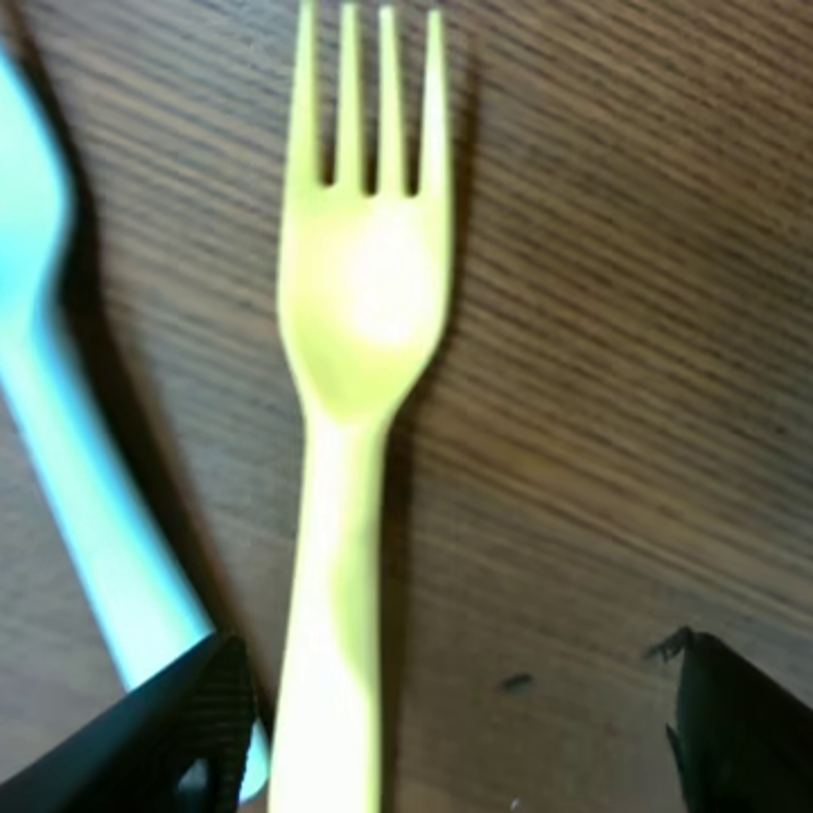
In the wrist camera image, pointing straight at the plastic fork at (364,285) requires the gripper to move up.
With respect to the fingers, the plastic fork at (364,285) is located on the left.
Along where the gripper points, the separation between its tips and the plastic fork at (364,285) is 3.6 centimetres.
